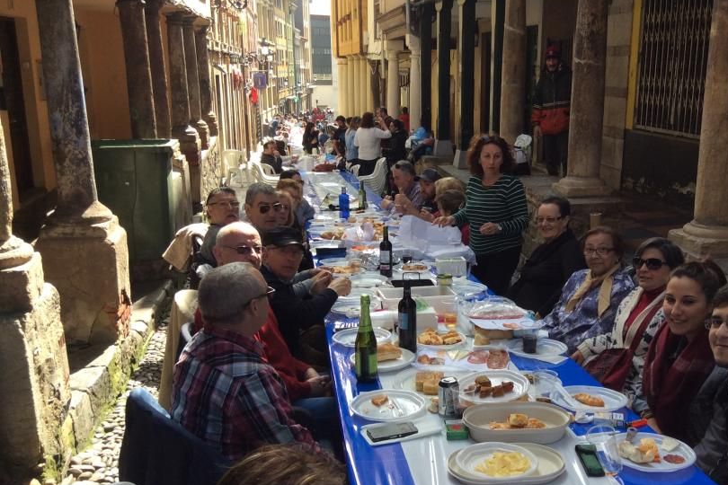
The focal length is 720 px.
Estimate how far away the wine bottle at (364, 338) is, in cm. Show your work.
Edges: (366, 295), (365, 383)
Physical span: about 37.6 cm
Span in pixels = sqrt((366 - 365)^2 + (383 - 295)^2) = 88 px
Depth = focal length * physical span / span in pixels = 720 * 37.6 / 88 = 307.6 cm
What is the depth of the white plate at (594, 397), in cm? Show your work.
Edges: (550, 396), (628, 402)
Physical span: about 30.1 cm
Span in pixels = sqrt((628 - 550)^2 + (402 - 396)^2) = 78 px
Depth = focal length * physical span / span in pixels = 720 * 30.1 / 78 = 277.8 cm
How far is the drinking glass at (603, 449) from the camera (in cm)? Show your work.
Edges: (594, 424), (621, 470)
Physical span: about 17.0 cm
Span in pixels = sqrt((621 - 594)^2 + (470 - 424)^2) = 53 px
Depth = focal length * physical span / span in pixels = 720 * 17.0 / 53 = 230.9 cm
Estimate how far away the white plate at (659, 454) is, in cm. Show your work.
Edges: (618, 450), (696, 455)
Physical span: about 24.5 cm
Span in pixels = sqrt((696 - 618)^2 + (455 - 450)^2) = 78 px
Depth = focal length * physical span / span in pixels = 720 * 24.5 / 78 = 226.2 cm
